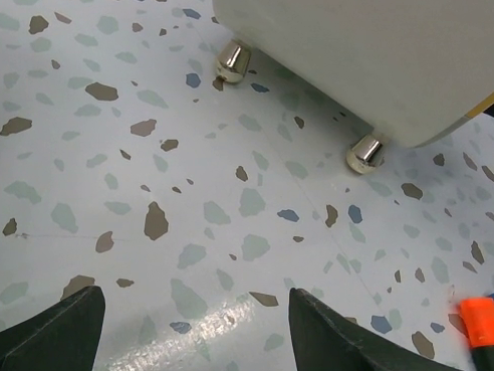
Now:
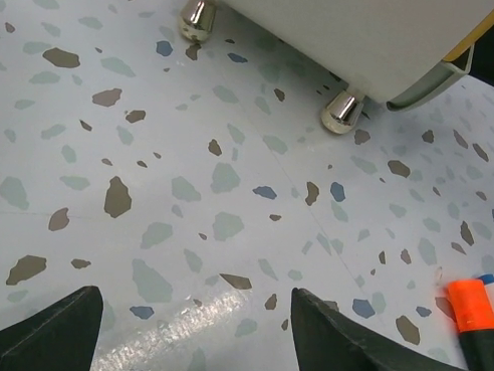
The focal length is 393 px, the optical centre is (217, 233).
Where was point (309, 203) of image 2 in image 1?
[329, 225]
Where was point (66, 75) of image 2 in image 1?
[107, 108]
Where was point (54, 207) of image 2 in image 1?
[100, 231]
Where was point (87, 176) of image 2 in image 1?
[128, 201]
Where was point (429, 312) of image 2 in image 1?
[442, 328]
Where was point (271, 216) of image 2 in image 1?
[294, 238]
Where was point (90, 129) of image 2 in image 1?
[129, 157]
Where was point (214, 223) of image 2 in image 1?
[243, 245]
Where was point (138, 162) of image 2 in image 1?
[173, 188]
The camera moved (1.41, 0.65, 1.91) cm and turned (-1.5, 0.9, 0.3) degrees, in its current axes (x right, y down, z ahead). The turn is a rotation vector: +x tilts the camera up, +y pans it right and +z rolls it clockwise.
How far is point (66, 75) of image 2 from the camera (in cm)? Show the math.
Match in image 1: (107, 108)
Lens distortion: small
Without the rotation = (107, 108) rotated by (1.5, -0.9, -0.3) degrees = (99, 97)
Shift in x = 99 − 66 = 33 px
Pixels from centre = 99 − 217 = -118 px
Depth = (focal length × move right − pixels from centre × move ahead) ÷ shift = (393 × 1.41 − (-118) × 1.91) ÷ 33 = (554.13 − (-225.38)) ÷ 33 = 779.51 ÷ 33 = 23.6 cm
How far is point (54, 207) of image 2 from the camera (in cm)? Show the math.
Match in image 1: (100, 231)
Lens distortion: small
Without the rotation = (100, 231) rotated by (1.5, -0.9, -0.3) degrees = (93, 221)
Shift in x = 93 − 54 = 39 px
Pixels from centre = 93 − 217 = -124 px
Depth = (focal length × move right − pixels from centre × move ahead) ÷ shift = (393 × 1.41 − (-124) × 1.91) ÷ 39 = (554.13 − (-236.84)) ÷ 39 = 790.97 ÷ 39 = 20.3 cm
